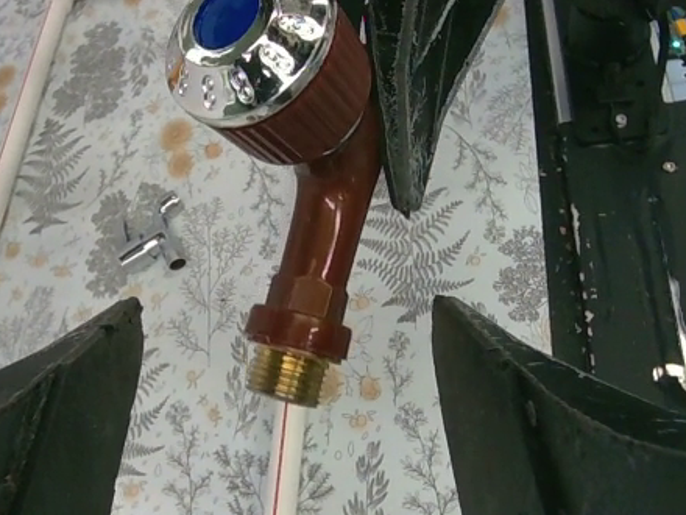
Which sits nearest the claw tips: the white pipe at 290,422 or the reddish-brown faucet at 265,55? the reddish-brown faucet
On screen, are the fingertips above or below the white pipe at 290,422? above
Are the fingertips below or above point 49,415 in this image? above
